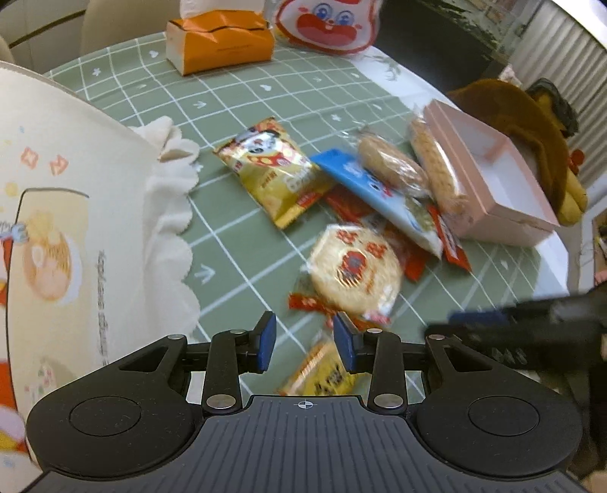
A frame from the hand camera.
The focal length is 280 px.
Q1. Checking: how far is the open pink box seen at x=493, y=178 from my camera right now? A rough figure will do.
A1. 0.42 m

Q2. Along the viewing direction, how far away is the cream tote bag seen at x=75, y=228? A rough figure will do.
A2. 0.12 m

Q3. Which sits further from the lens, the round rice cracker seen at x=354, y=267 or the orange tissue box seen at x=220, y=38?
A3. the orange tissue box

Q4. Let me know whether the rabbit-face bag seen at x=326, y=22 is farther from the camera than 0.65 m. Answer yes or no.
A4. no

Q5. depth from camera for the point at x=477, y=338
A rough figure will do.
A5. 0.15 m

